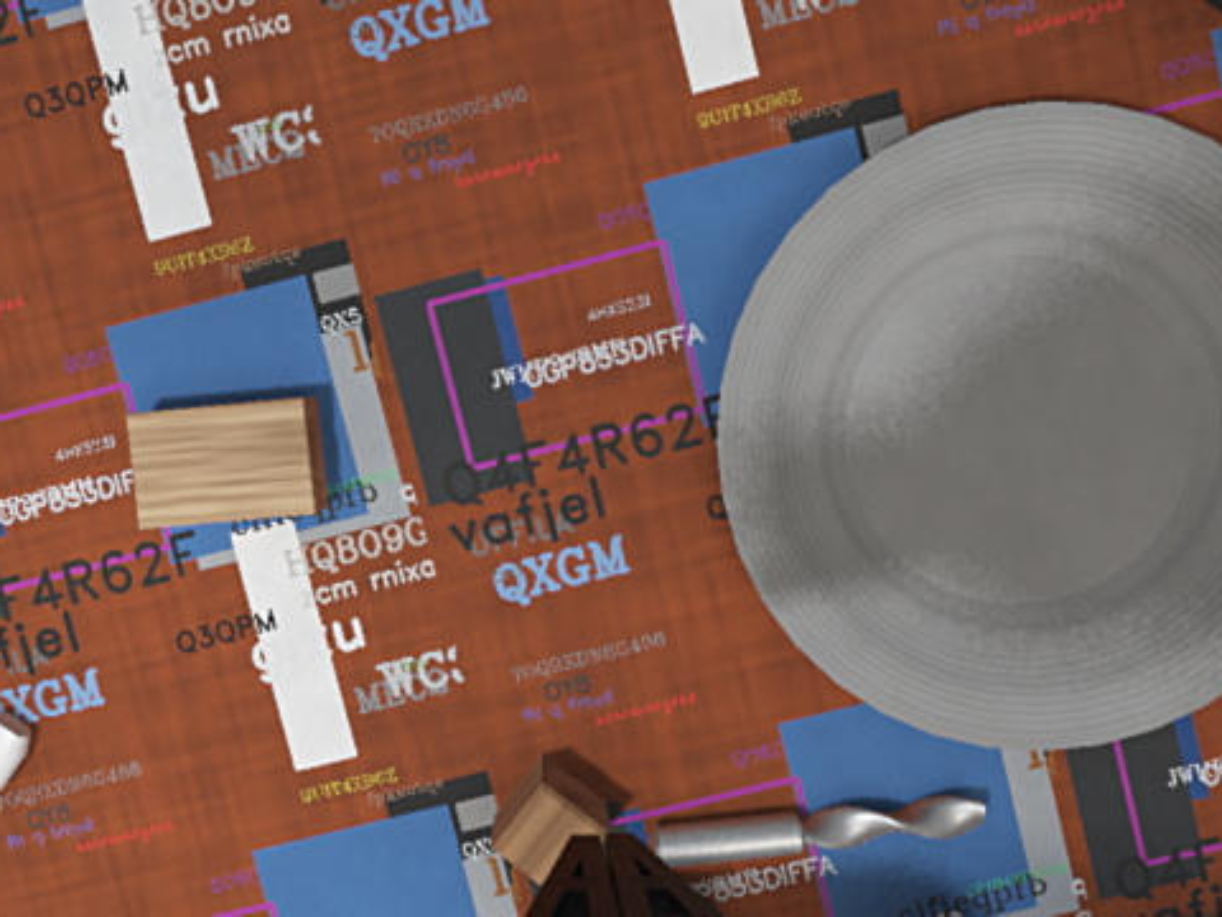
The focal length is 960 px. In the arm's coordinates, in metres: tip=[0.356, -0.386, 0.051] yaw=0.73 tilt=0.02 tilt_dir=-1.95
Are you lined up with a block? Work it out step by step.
Block: pixel (546, 818)
Where the gripper would land: (575, 643)
Gap right in the picture: about -0.010 m
Gap up in the picture: about -0.041 m
Picture right, in the arm's axes = (cos(yaw), sin(yaw)) = (cos(0.73), sin(0.73)) = (0.745, 0.667)
Picture up, in the arm's axes = (-sin(yaw), cos(yaw)) = (-0.667, 0.745)
Move = gap right * picture right + gap up * picture up = -0.010 * (0.745, 0.667) + (-0.041) * (-0.667, 0.745) = (0.020, -0.037) m
Target = tip + move = (0.356, -0.386) + (0.020, -0.037) = (0.376, -0.423) m
Distance to move = sqrt(0.020^2 + (-0.037)^2) = 0.042 m
Lined up (within 0.02 m)? 0.042 >= 0.02, so no
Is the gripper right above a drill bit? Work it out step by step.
Drill bit: pixel (810, 831)
Where the gripper would land: (575, 643)
Gap right in the picture: about 0.064 m
Gap up in the picture: about -0.053 m
Picture right, in the arm's axes = (cos(yaw), sin(yaw)) = (cos(0.73), sin(0.73)) = (0.745, 0.667)
Picture up, in the arm's axes = (-sin(yaw), cos(yaw)) = (-0.667, 0.745)
Move = gap right * picture right + gap up * picture up = 0.064 * (0.745, 0.667) + (-0.053) * (-0.667, 0.745) = (0.083, 0.003) m
Target = tip + move = (0.356, -0.386) + (0.083, 0.003) = (0.439, -0.383) m
Distance to move = sqrt(0.083^2 + 0.003^2) = 0.083 m
Lined up (within 0.02 m)? 0.083 >= 0.02, so no
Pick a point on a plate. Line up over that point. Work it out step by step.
Plate: pixel (1037, 426)
Where the gripper would land: (575, 643)
Gap right in the picture: about 0.129 m
Gap up in the picture: about 0.058 m
Picture right, in the arm's axes = (cos(yaw), sin(yaw)) = (cos(0.73), sin(0.73)) = (0.745, 0.667)
Picture up, in the arm's axes = (-sin(yaw), cos(yaw)) = (-0.667, 0.745)
Move = gap right * picture right + gap up * picture up = 0.129 * (0.745, 0.667) + 0.058 * (-0.667, 0.745) = (0.057, 0.129) m
Target = tip + move = (0.356, -0.386) + (0.057, 0.129) = (0.413, -0.257) m
Distance to move = sqrt(0.057^2 + 0.129^2) = 0.141 m
Already lined up (within 0.02 m)? 0.141 >= 0.02, so no
